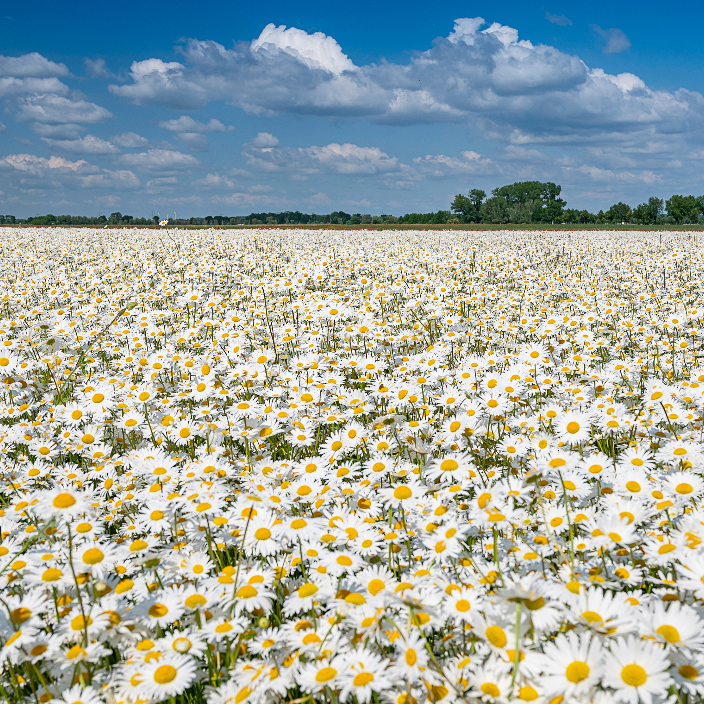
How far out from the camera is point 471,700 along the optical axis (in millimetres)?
1723

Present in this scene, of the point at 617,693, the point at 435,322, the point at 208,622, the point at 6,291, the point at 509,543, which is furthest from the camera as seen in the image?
the point at 6,291

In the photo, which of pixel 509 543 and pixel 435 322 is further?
pixel 435 322

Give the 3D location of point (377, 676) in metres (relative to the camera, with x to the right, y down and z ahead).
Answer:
(0.10, 1.26, 1.81)

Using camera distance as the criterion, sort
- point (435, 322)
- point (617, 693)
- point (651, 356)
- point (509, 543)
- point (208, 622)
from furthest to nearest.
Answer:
point (435, 322), point (651, 356), point (509, 543), point (208, 622), point (617, 693)

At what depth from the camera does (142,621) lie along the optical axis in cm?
214

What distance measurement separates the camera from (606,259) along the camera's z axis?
15.8 metres

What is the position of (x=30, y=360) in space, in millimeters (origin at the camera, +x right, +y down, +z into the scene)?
(-4284, 108, 6246)

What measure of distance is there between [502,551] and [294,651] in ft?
4.41

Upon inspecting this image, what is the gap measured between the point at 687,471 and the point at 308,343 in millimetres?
4675

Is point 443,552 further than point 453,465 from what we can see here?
No

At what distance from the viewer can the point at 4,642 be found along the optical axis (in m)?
2.05

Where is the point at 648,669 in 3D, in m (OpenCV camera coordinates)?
(0.98, 1.05, 1.55)

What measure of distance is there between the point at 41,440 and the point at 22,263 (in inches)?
526

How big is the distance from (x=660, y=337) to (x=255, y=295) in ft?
22.7

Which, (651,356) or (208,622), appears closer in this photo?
(208,622)

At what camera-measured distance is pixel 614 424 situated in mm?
3746

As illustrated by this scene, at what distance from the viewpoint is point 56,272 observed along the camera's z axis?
535 inches

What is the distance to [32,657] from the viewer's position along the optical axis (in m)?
1.93

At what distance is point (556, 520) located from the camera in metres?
2.83

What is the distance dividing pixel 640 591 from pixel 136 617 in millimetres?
2312

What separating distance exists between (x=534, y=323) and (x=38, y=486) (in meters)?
6.52

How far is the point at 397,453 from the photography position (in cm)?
396
